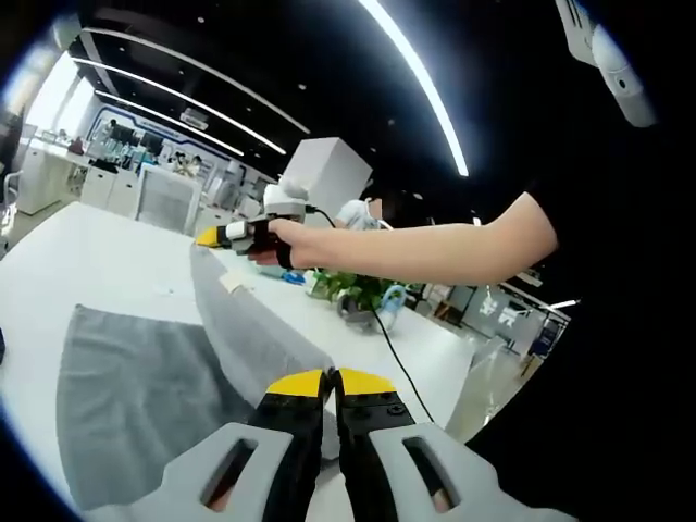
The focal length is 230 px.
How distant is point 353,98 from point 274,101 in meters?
1.473

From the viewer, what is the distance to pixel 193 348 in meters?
0.314

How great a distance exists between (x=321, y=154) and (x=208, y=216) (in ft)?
7.001

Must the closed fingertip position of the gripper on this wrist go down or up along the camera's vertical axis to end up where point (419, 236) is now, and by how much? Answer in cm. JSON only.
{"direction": "up", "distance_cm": 8.7}

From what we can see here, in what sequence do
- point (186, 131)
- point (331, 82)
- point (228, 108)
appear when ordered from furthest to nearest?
point (186, 131) → point (228, 108) → point (331, 82)

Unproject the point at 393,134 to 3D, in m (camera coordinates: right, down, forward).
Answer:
(0.808, -1.932, 2.960)

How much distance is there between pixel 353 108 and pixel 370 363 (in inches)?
128.01

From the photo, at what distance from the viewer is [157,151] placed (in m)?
3.683

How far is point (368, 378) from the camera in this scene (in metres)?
0.096

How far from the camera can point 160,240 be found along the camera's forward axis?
678 mm

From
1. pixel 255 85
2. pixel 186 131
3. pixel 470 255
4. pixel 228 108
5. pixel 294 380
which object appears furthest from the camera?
pixel 186 131

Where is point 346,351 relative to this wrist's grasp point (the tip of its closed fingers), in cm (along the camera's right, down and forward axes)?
(2.4, 19.3, 49.0)

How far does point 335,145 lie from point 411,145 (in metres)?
1.222

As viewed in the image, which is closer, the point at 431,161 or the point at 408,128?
the point at 408,128

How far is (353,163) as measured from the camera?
3.782 metres

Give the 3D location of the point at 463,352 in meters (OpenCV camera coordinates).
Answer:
(0.749, 0.526, 1.161)

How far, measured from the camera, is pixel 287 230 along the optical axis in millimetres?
321

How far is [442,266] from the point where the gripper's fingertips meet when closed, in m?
0.205

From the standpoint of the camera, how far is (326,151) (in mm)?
3482

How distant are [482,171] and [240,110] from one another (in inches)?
174.14

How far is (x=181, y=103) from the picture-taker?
11.134ft

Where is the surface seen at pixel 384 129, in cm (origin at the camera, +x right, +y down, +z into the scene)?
(67.8, -199.3, 295.0)

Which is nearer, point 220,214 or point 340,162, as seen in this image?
point 220,214

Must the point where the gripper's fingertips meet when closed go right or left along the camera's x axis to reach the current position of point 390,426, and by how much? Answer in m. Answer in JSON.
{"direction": "right", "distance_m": 0.020}

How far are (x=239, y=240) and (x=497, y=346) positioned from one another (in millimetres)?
1382

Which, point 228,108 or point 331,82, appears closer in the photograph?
point 331,82

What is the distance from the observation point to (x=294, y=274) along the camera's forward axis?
107.5 cm
